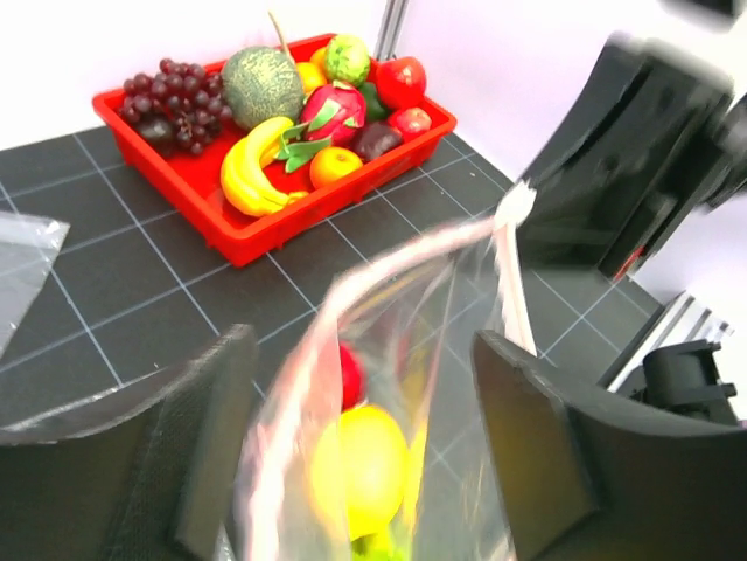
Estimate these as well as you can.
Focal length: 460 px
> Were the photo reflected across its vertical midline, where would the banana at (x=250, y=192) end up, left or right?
Right
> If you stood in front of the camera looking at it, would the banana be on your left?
No
